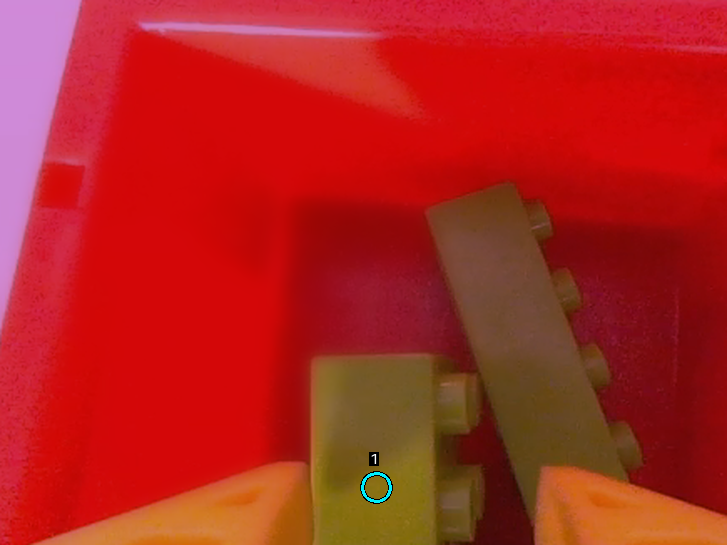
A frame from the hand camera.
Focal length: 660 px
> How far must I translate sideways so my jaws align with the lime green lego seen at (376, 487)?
left by 0.7 centimetres
